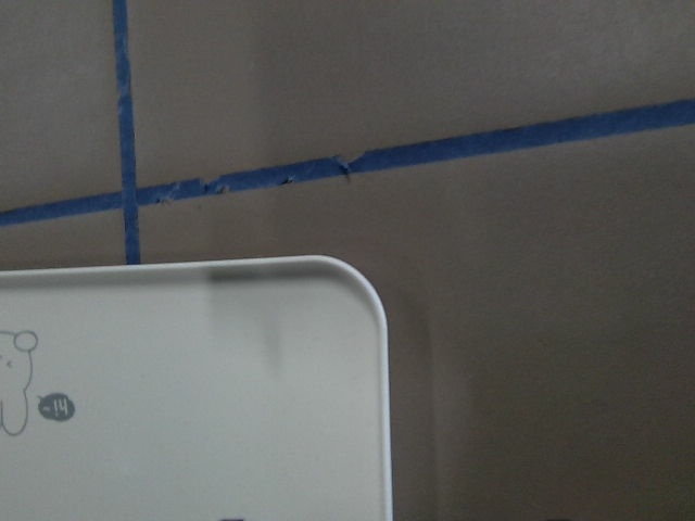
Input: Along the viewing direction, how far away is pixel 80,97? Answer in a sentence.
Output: It's roughly 29.8 centimeters from the lens.
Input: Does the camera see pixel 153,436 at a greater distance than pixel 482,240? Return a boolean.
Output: True
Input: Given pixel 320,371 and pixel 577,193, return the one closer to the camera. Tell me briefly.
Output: Pixel 577,193.
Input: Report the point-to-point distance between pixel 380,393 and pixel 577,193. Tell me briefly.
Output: roughly 12.1 centimeters
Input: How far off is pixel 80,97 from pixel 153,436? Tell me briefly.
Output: Roughly 20.2 centimeters.
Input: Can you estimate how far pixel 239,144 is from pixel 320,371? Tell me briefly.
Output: About 12.3 centimeters apart.
